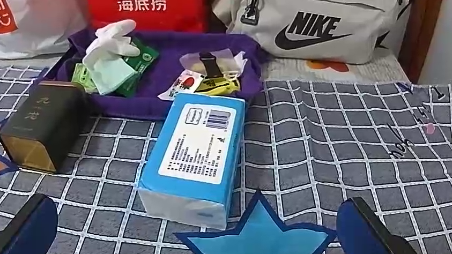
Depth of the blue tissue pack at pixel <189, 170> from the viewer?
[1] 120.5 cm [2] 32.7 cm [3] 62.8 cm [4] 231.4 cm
2
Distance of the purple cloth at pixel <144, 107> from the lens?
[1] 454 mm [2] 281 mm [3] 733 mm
1
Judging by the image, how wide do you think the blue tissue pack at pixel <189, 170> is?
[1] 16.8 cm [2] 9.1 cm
2
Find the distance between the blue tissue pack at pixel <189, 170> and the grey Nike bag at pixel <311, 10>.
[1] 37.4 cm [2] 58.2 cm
1
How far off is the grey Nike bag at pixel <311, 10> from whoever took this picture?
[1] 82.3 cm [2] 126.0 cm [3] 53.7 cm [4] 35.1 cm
3
